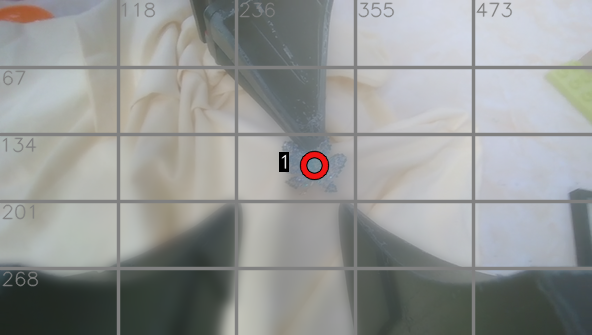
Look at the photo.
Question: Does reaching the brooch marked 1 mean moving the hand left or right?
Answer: right

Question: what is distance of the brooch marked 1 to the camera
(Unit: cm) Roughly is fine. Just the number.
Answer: 17

